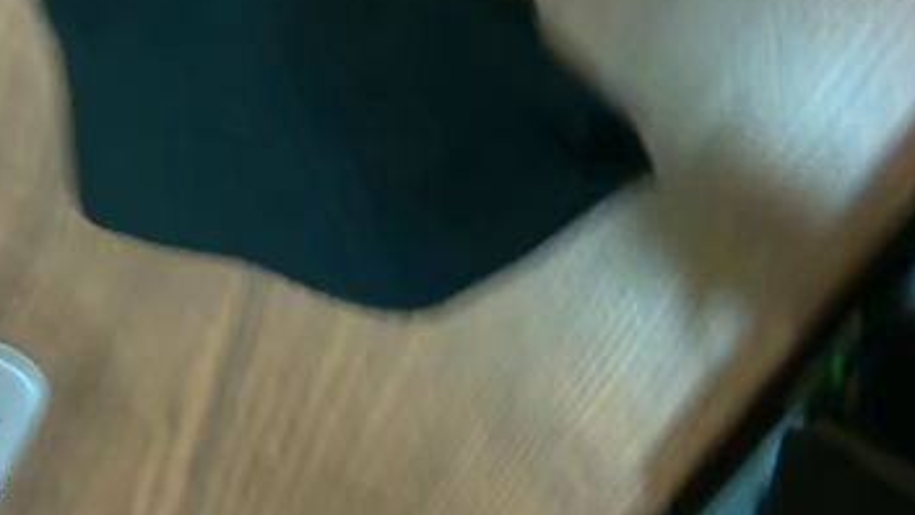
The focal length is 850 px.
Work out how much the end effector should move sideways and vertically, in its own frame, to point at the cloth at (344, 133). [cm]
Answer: It's 1.4 cm to the left and 4.7 cm down in the gripper's frame.
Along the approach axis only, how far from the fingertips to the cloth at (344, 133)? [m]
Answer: 0.206 m forward.
